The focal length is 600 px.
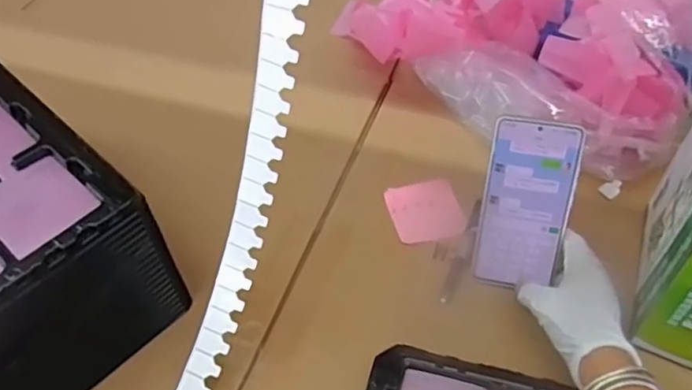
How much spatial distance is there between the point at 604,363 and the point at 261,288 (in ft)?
1.06

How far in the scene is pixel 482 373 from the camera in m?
0.52

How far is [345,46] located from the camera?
2.728ft

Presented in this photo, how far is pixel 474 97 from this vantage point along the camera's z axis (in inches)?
28.54

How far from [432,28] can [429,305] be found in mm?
324

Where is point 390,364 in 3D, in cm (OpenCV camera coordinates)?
(3.9, 15.0, 53.5)

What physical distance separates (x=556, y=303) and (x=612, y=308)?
0.05 meters

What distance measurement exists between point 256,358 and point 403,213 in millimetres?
221

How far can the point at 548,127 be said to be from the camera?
0.54m

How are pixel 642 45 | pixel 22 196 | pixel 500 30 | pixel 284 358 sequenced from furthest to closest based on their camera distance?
pixel 500 30 → pixel 642 45 → pixel 284 358 → pixel 22 196

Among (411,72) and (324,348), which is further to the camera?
(411,72)

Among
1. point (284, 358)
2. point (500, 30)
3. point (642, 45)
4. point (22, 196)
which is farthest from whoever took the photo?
point (500, 30)

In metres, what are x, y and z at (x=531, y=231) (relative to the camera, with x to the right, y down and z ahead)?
(0.175, 0.034, 0.570)

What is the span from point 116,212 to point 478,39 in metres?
0.52

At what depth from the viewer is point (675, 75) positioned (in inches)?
24.52

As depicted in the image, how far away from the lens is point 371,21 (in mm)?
740

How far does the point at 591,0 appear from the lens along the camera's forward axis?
697mm

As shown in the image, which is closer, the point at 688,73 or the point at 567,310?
the point at 567,310

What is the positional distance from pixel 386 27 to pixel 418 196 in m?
0.21

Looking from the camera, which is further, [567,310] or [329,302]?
[329,302]

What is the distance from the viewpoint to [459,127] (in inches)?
29.14

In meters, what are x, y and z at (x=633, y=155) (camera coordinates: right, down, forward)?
(0.308, -0.042, 0.648)

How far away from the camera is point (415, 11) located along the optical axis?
70.2 cm
